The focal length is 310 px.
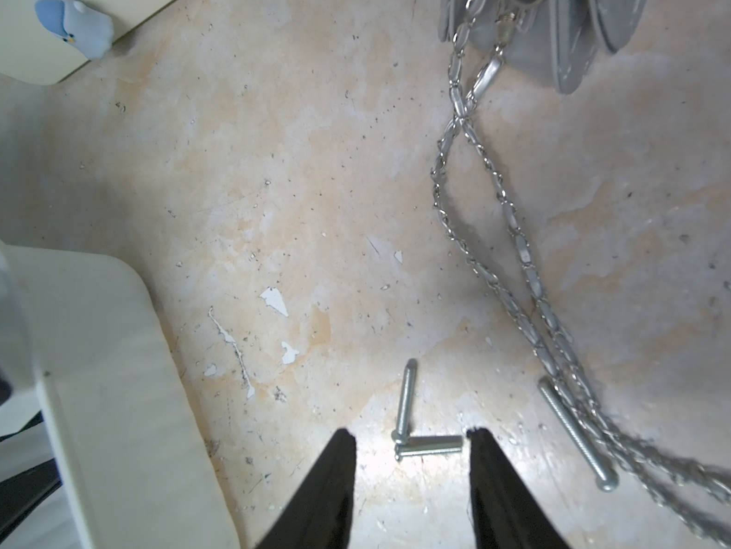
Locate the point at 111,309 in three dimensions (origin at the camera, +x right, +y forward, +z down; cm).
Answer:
(-14.1, 18.9, 1.8)

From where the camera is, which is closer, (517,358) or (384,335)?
(517,358)

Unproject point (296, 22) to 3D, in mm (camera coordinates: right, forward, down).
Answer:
(-37, 173, -128)

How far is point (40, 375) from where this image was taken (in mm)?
147

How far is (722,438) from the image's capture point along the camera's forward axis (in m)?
0.10

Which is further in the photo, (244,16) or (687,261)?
(244,16)

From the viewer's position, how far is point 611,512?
117mm

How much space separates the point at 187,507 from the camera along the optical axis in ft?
0.56

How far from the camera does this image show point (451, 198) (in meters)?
0.14

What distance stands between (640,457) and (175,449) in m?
0.22

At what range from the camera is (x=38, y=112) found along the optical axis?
10.49 inches

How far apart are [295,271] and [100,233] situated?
163mm

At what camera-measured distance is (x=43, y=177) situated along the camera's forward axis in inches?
10.41

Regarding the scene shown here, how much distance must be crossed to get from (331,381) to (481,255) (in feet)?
0.32

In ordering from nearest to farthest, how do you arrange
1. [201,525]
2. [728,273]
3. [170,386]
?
1. [728,273]
2. [201,525]
3. [170,386]

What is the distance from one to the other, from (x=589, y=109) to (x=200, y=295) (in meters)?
0.22

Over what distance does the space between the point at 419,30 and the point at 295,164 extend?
0.284ft

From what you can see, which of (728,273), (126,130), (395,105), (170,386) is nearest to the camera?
(728,273)

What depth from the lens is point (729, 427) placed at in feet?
0.33

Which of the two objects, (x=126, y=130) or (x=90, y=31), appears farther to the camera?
(x=126, y=130)

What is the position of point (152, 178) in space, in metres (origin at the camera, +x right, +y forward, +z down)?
(-0.138, 0.217, -0.059)

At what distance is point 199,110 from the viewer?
0.20 meters

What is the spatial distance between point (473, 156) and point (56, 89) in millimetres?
317
